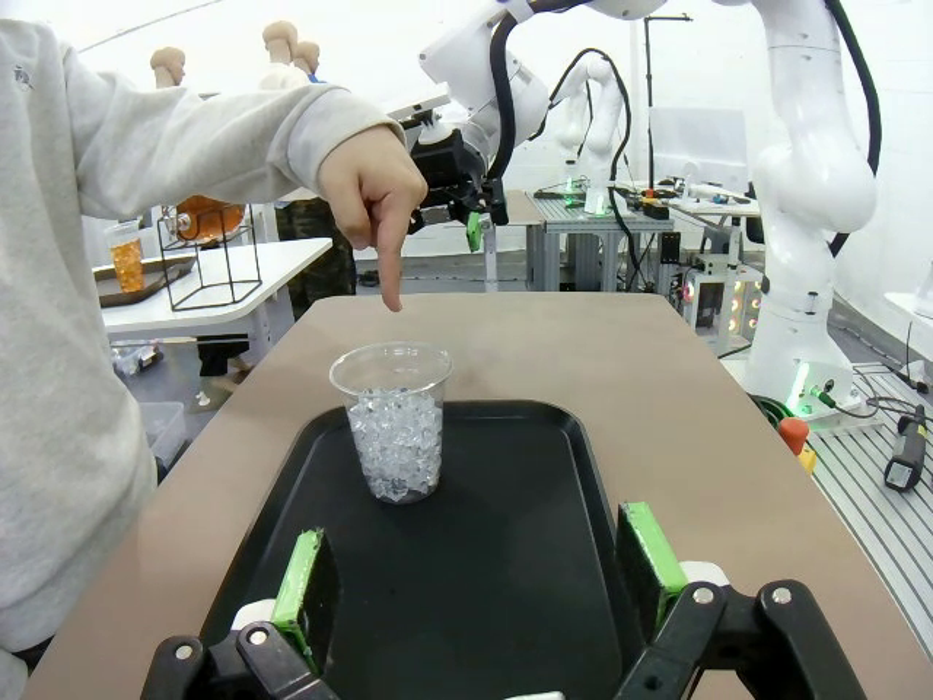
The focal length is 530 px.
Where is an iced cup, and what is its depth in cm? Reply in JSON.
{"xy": [397, 404], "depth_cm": 36.6}
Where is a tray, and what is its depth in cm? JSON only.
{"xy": [484, 591], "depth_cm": 32.7}
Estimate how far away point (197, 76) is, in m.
3.33
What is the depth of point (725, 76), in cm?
340.8
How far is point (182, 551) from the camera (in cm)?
35.0
